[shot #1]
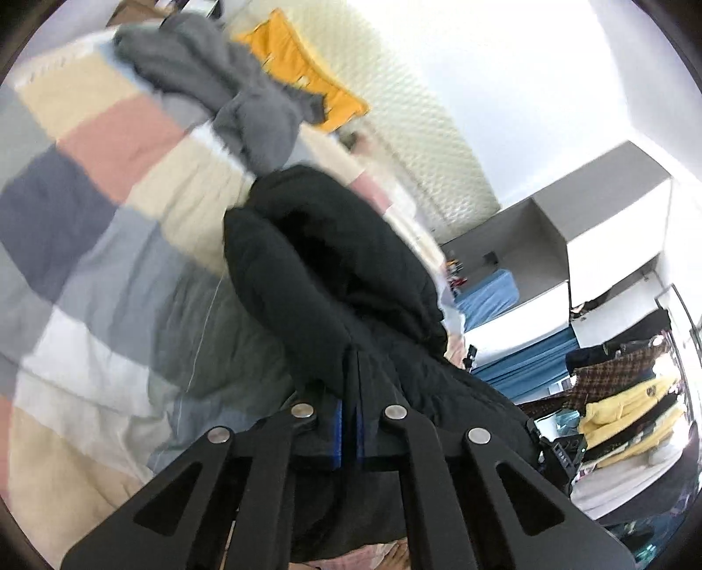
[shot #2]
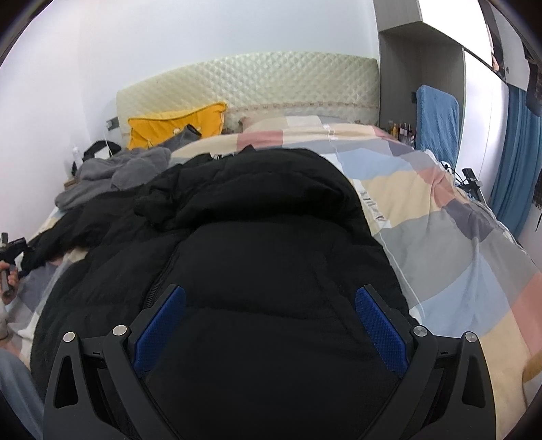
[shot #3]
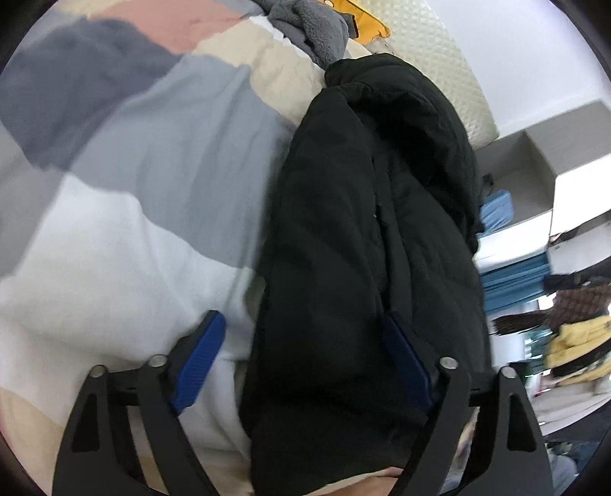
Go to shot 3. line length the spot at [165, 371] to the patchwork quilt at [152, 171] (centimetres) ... 9.4
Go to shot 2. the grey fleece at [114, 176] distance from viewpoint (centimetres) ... 54.9
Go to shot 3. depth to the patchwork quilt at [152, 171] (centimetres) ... 9.7
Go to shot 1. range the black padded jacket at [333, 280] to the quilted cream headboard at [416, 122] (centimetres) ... 110.0
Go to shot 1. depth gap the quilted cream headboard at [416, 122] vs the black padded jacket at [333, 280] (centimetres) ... 67.8
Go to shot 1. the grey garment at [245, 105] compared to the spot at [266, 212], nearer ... spot at [266, 212]
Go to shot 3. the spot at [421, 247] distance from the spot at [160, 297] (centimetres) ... 19.0
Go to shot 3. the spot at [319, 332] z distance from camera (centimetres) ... 9.7
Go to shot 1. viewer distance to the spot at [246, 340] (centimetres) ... 30.4
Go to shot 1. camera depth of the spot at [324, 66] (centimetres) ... 83.9
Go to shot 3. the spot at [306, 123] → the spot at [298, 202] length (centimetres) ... 7.3
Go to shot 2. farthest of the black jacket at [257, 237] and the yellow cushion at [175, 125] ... yellow cushion
